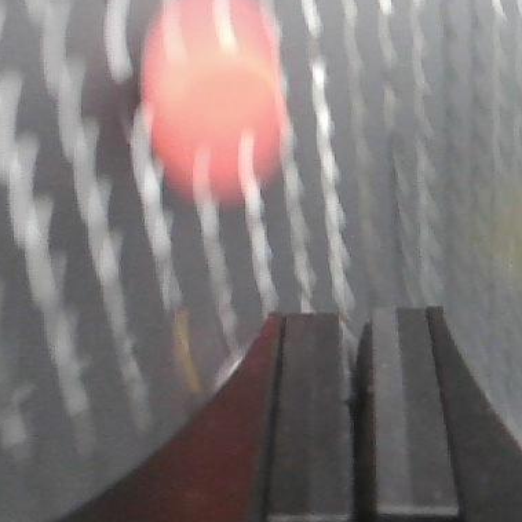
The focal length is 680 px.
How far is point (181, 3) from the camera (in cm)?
18.5
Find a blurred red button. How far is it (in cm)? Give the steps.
Pixel: (211, 91)
Opposite edges: (144, 101), (282, 83)
Size in pixels = √((282 − 144)² + (101 − 83)²) = 139 px
Real size ≈ 3.7 cm
Distance from the camera = focal length × real size ÷ size in pixels = 680 × 3.7 ÷ 139 = 18.1 cm
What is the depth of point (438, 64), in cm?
25.8
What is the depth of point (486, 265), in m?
0.309
